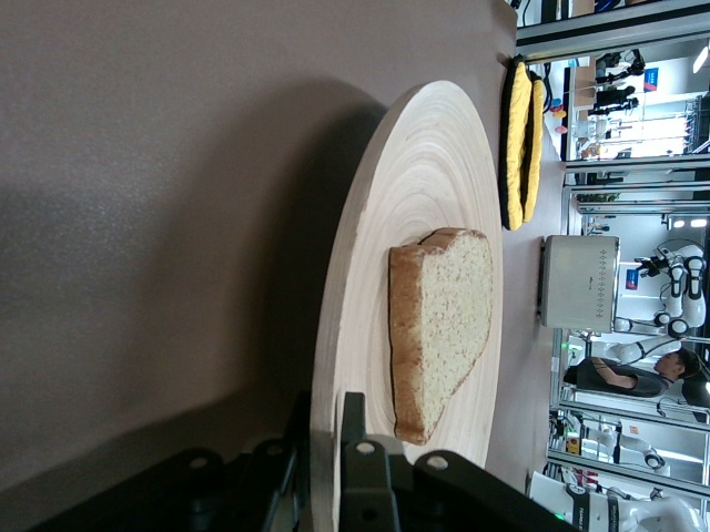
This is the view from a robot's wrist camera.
Identify whichever of the surface at (x=196, y=425) and the surface at (x=287, y=288) lies farther from the camera.
surface at (x=287, y=288)
Identify whichever of the surface at (x=480, y=418) and the bread @ (x=444, y=311) lies farther from the camera.
surface at (x=480, y=418)
Identify whichever of the surface at (x=252, y=381) and the surface at (x=162, y=206) lies farther from the camera.
surface at (x=252, y=381)
Identify whichever of the surface at (x=361, y=44) and the surface at (x=363, y=220) lies farther from the camera.
surface at (x=361, y=44)
